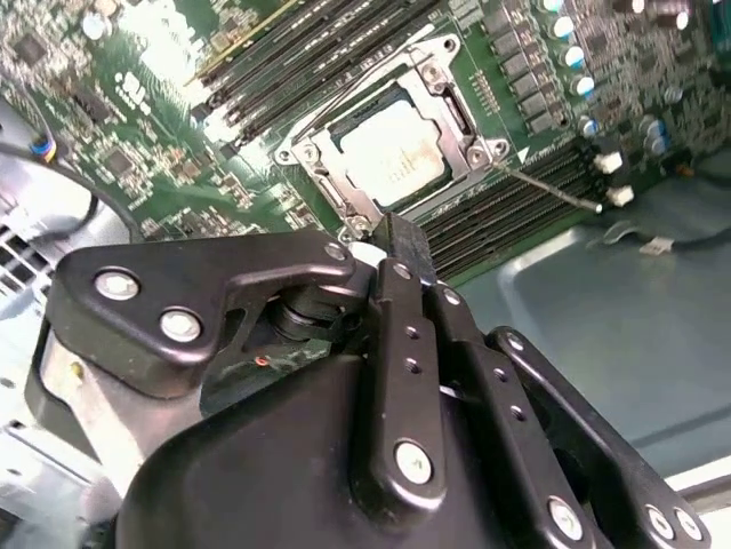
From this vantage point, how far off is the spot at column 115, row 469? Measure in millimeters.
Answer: 67 mm
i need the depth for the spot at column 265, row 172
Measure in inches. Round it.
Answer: 9 in
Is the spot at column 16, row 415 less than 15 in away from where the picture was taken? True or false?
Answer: true
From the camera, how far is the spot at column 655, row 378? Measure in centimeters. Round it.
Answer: 17 cm
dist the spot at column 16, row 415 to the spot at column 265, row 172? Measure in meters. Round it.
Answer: 0.17 m
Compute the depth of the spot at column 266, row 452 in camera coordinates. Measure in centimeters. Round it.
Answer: 6 cm
